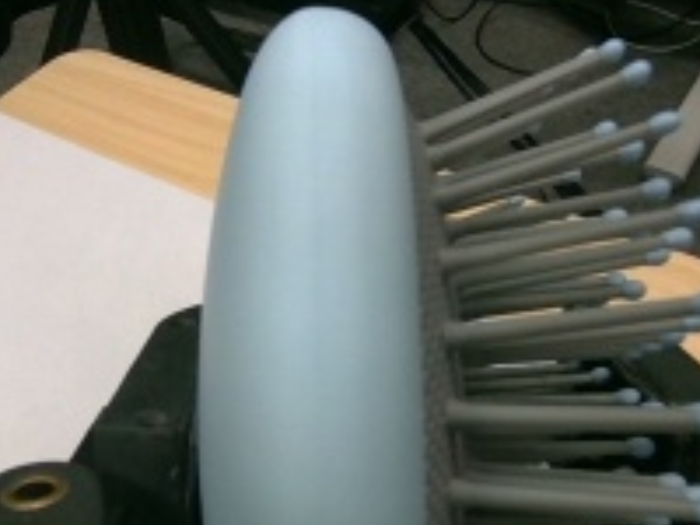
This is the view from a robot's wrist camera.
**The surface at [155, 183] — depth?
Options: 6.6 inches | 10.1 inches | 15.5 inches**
15.5 inches

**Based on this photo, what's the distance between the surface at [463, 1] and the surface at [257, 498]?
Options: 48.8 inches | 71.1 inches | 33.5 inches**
71.1 inches

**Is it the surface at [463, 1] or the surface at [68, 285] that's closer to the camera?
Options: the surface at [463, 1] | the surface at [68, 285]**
the surface at [68, 285]

